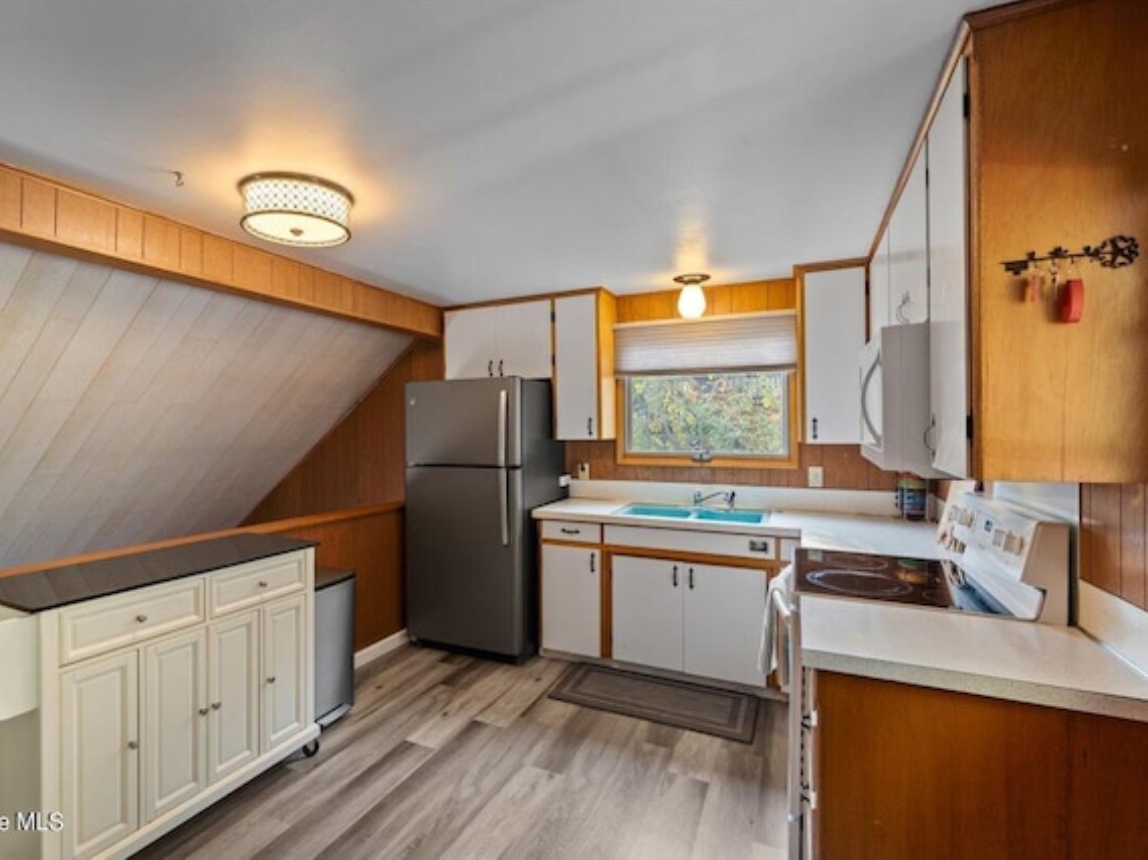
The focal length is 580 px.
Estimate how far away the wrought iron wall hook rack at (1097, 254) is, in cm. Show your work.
Endpoints: (1004, 271), (1140, 245)
Physical size: about 27.5 cm
Size in the image = sqrt((1140 - 1004)^2 + (271 - 245)^2) = 138 px
Distance from the camera = focal length * physical size / size in the image = 580 * 27.5 / 138 = 115.6 cm
